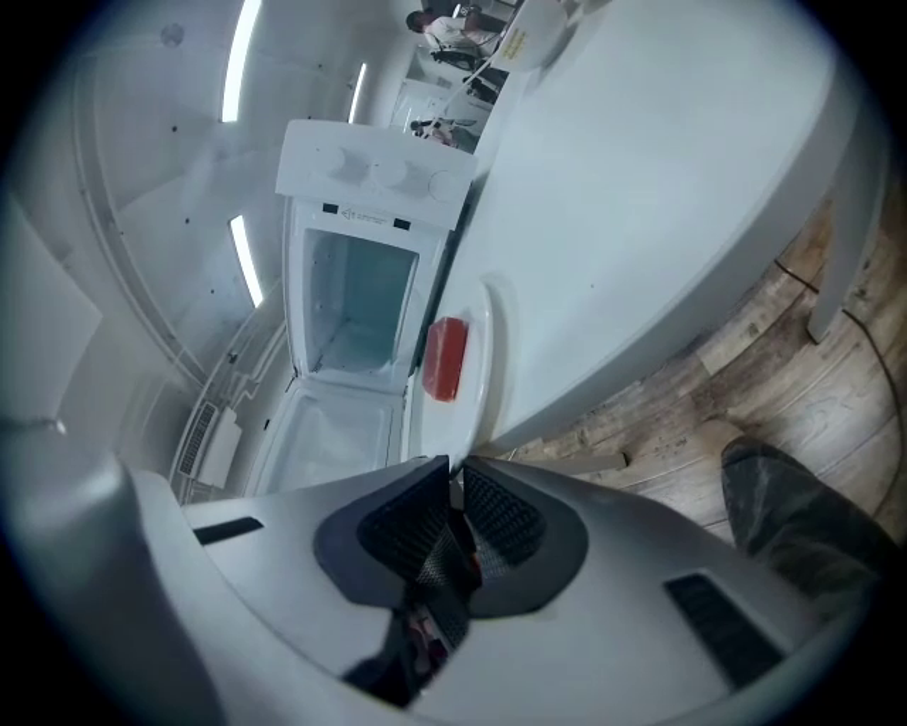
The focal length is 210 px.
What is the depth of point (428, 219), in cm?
23.8
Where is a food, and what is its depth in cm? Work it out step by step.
Location: (445, 358)
Edge pixels: (436, 399), (450, 318)
Size in pixels = √((450 − 436)² + (399 − 318)²) = 82 px
True size ≈ 6.5 cm
Depth = focal length × true size / size in pixels = 210 × 6.5 / 82 = 16.6 cm
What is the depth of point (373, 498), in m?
0.062
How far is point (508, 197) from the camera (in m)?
0.148
